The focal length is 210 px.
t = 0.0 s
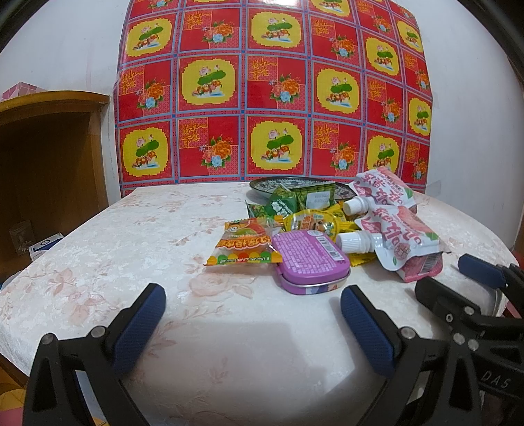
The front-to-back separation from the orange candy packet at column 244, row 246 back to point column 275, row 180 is 26.1 centimetres.
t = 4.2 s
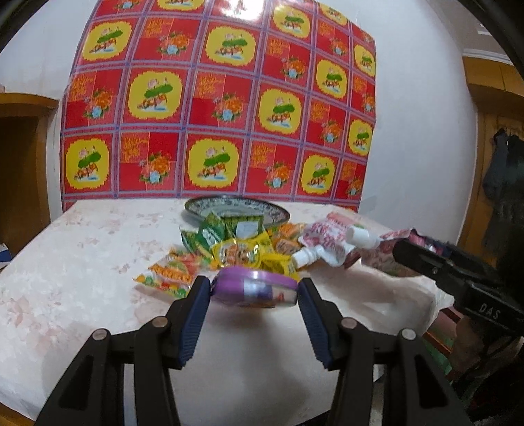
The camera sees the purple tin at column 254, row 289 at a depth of 10.3 centimetres.
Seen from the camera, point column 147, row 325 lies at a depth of 6.7 centimetres.
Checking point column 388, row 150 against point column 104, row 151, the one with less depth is point column 104, row 151.
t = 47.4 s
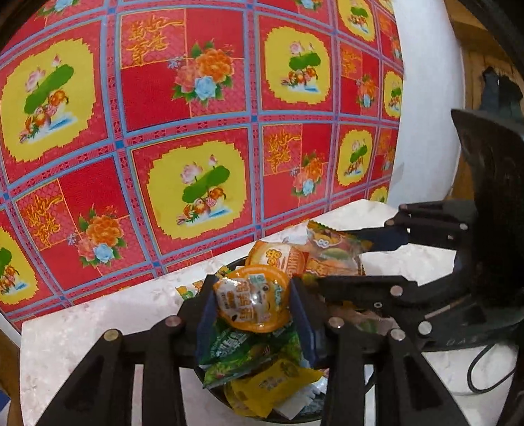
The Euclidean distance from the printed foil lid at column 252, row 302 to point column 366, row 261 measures 19.1 centimetres.
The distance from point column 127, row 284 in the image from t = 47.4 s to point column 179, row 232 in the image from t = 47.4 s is 9.8 centimetres.
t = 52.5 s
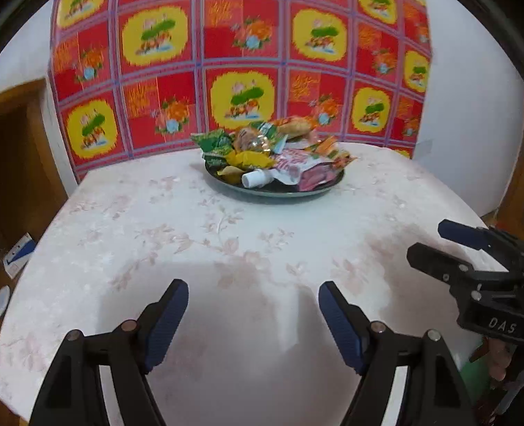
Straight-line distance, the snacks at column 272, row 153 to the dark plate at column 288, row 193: 5.7 centimetres.
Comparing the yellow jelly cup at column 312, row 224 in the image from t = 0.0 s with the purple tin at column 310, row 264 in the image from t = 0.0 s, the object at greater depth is the yellow jelly cup.
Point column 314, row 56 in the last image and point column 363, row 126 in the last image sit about 19.9 centimetres from each other.
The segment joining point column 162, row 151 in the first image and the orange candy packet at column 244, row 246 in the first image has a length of 38.2 centimetres.
